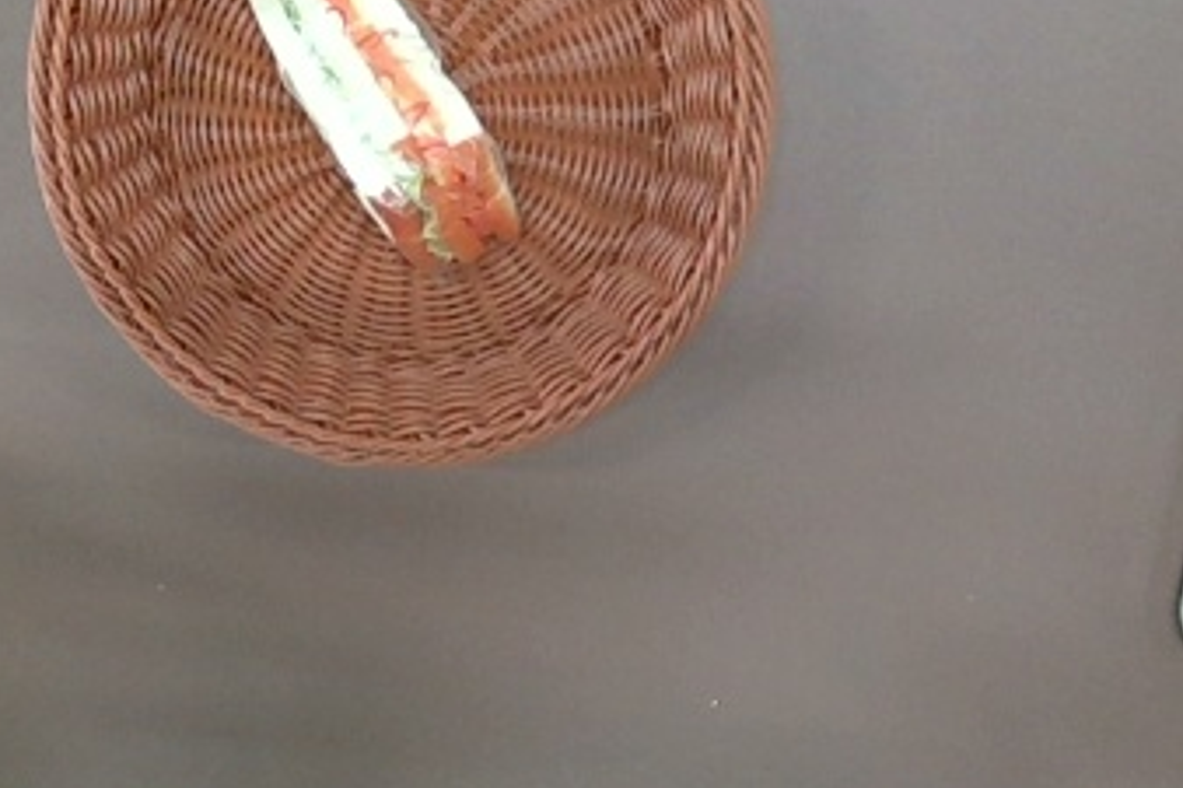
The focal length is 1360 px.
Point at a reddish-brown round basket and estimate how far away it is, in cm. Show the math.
Position in the image: (589, 274)
Opposite edges: (29, 87), (771, 87)
Size in pixels = 771 − 29 = 742 px
Real size ≈ 29.3 cm
Depth = focal length × real size / size in pixels = 1360 × 29.3 / 742 = 53.7 cm
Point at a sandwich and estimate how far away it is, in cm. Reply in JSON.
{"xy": [379, 99], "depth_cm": 48.4}
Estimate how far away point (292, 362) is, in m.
0.595
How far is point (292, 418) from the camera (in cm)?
57.4
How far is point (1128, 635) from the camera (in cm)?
65.6
